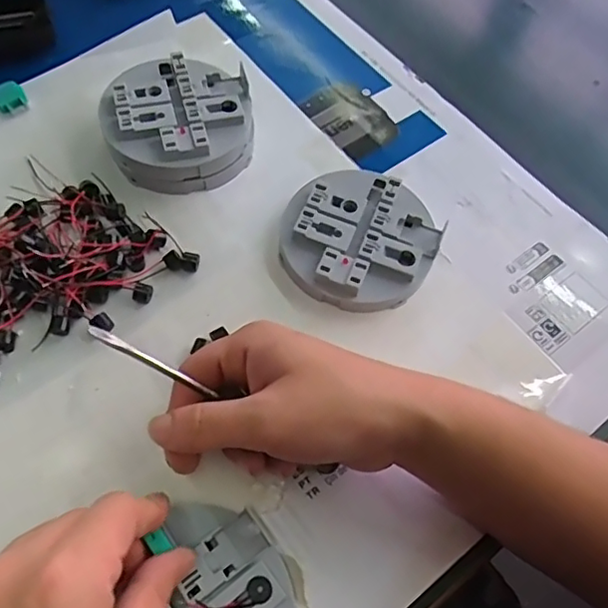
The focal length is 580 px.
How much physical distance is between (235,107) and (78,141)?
11.7 centimetres

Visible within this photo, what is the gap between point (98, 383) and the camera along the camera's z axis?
0.343 metres

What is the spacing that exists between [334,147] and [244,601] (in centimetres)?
30.8

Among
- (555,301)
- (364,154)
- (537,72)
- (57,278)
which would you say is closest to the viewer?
(57,278)

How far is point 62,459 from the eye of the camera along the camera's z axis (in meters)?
0.323

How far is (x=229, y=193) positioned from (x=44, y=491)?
0.224 metres

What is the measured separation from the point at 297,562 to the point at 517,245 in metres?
0.253

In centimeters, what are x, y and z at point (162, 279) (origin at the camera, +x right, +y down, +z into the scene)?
(-9.1, -1.6, 37.6)

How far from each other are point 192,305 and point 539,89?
130.0cm

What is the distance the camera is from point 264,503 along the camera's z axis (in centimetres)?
31.7

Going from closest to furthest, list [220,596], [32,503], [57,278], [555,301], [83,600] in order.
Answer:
[83,600] → [220,596] → [32,503] → [57,278] → [555,301]

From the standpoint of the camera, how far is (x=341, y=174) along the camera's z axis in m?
0.401

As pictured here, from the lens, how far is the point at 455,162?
43.0 centimetres

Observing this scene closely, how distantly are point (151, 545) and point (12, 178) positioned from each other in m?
0.274

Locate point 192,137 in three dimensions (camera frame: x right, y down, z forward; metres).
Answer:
(-0.073, -0.110, 0.383)

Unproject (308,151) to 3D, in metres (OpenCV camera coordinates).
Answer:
(0.003, -0.114, 0.434)

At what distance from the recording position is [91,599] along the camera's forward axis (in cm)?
19.8

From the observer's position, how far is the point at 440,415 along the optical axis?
26.7cm

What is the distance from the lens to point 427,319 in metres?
0.377

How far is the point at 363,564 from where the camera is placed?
30.8cm

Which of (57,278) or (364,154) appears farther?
(364,154)

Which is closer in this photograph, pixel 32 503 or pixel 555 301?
pixel 32 503

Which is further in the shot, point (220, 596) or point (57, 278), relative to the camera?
point (57, 278)
